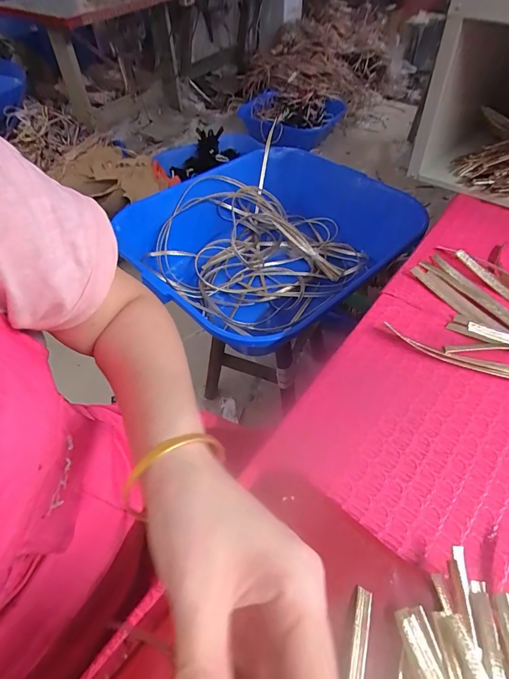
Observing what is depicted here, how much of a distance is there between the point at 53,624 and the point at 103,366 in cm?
21.3

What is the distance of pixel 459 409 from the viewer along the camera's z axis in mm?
368

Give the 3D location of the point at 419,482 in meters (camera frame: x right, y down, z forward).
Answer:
(0.140, 0.122, 0.323)

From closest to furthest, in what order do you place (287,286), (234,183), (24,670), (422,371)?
(24,670) < (422,371) < (287,286) < (234,183)

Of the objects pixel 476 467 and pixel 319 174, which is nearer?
pixel 476 467

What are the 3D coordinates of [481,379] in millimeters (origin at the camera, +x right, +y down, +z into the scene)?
(233, 41, 388)

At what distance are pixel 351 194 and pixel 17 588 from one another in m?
1.052

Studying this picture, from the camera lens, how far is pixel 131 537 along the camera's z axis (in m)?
0.374

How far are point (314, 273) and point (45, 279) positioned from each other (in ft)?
2.558

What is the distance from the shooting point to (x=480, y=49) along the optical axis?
514 millimetres

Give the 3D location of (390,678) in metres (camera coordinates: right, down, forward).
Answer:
(0.082, 0.204, 0.228)

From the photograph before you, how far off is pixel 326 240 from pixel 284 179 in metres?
0.296

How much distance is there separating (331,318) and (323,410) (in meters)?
0.987

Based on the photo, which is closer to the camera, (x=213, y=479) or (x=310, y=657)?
(x=310, y=657)

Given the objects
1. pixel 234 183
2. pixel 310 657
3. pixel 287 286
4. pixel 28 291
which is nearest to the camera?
pixel 310 657

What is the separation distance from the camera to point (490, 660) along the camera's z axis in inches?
8.61

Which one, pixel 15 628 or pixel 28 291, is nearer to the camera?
pixel 28 291

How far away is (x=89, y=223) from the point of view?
0.267 m

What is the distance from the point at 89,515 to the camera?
0.345m

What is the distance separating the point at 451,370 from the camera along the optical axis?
1.303 ft

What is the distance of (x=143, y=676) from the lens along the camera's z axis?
0.235 m

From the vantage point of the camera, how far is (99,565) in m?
0.344

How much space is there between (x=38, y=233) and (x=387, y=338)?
0.348m
